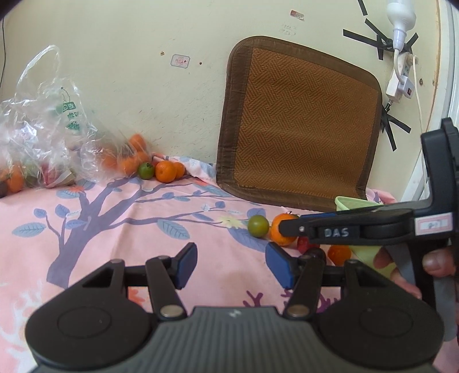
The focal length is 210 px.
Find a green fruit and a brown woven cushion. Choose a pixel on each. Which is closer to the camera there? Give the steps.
Green fruit: at (146, 170), depth ≈ 33.5 cm
Brown woven cushion: at (301, 123), depth ≈ 41.2 cm
Depths: 33.5 < 41.2
Closer: green fruit
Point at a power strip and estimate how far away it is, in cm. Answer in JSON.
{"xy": [399, 85], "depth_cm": 34.7}
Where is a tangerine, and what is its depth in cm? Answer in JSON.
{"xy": [277, 235], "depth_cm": 23.5}
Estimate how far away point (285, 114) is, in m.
0.403
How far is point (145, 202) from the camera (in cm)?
26.7
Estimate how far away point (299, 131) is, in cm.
41.8
